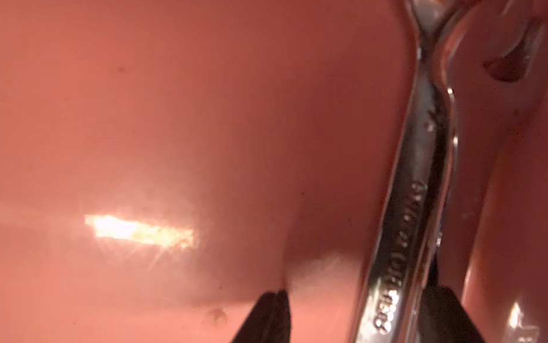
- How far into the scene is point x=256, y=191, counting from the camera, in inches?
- Close to 3.9 inches.
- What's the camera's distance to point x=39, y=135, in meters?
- The camera is 0.096 meters from point x=39, y=135.
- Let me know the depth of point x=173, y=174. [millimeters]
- It's roughly 99 millimeters from the lens.
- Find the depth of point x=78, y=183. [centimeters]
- Somewhere near 10.0 centimeters.
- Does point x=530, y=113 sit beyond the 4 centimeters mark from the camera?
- yes
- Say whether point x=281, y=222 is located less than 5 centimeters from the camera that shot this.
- no
